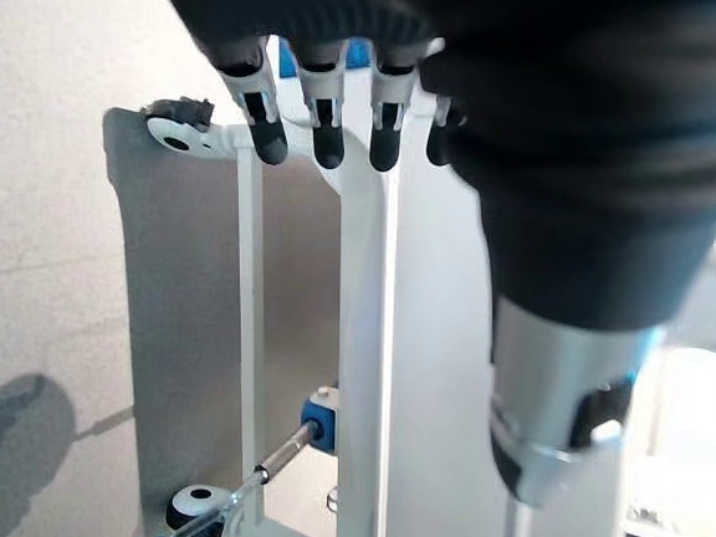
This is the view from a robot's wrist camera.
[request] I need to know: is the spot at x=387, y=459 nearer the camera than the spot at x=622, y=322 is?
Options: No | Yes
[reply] No
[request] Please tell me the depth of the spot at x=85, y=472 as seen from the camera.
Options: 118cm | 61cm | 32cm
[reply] 61cm
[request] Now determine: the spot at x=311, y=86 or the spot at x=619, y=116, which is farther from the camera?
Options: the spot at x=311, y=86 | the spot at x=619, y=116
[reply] the spot at x=311, y=86
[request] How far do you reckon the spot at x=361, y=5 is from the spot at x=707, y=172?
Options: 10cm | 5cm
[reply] 5cm
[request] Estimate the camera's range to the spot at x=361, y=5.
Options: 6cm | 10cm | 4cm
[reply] 6cm
